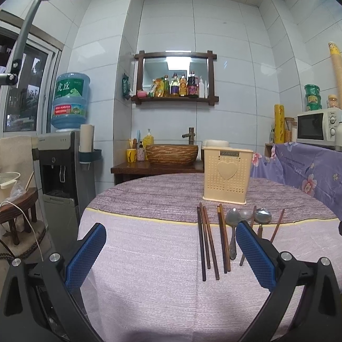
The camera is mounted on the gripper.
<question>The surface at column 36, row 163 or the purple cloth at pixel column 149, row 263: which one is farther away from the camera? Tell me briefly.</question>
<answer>the surface at column 36, row 163</answer>
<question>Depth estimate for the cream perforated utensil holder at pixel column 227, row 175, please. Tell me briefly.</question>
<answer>Close to 432 millimetres.</answer>
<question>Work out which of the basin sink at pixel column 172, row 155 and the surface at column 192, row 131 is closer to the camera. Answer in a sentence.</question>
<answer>It's the basin sink at pixel column 172, row 155.</answer>
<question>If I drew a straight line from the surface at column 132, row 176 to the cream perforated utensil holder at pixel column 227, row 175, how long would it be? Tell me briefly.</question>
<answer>About 757 millimetres.</answer>
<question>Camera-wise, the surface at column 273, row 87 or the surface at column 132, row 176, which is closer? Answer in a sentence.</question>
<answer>The surface at column 132, row 176 is closer to the camera.</answer>
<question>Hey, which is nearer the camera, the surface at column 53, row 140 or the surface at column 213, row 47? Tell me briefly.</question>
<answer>the surface at column 53, row 140</answer>
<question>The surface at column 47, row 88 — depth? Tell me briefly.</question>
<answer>Roughly 826 millimetres from the viewpoint.</answer>
